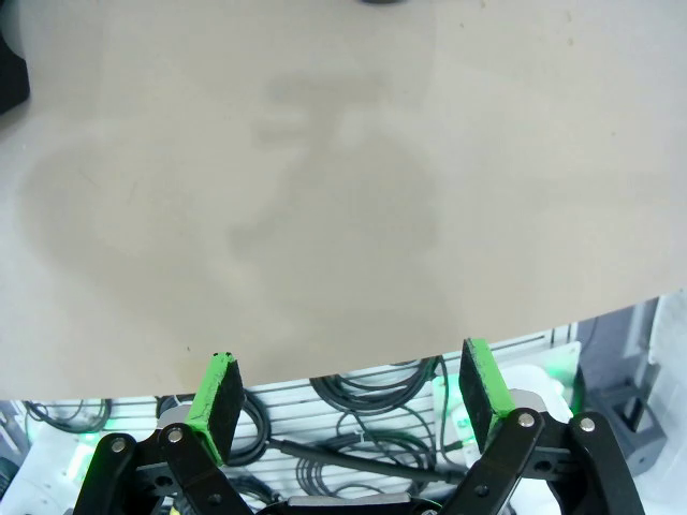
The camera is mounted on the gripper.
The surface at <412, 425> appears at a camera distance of 57cm.
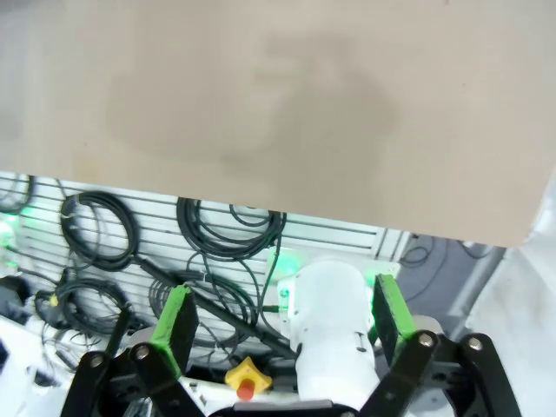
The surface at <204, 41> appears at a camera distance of 27cm.
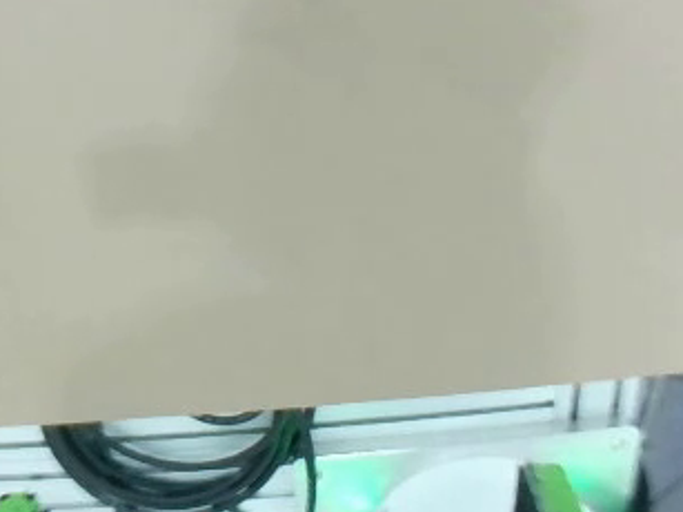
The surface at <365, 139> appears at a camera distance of 29cm.
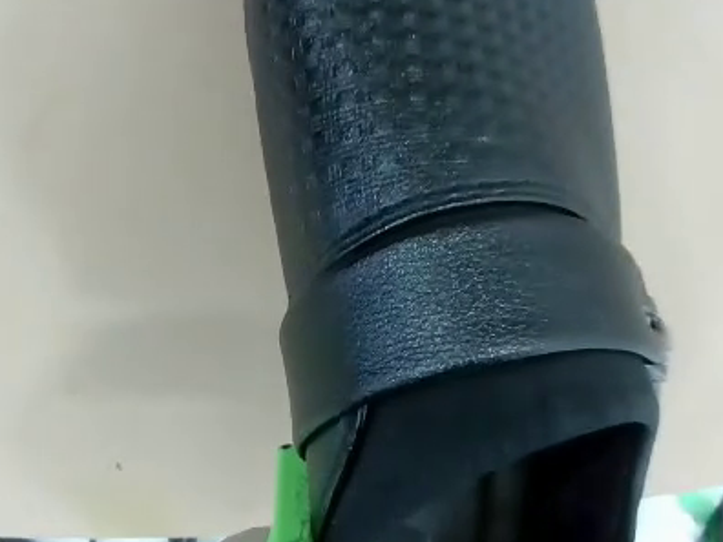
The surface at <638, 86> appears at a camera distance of 20cm.
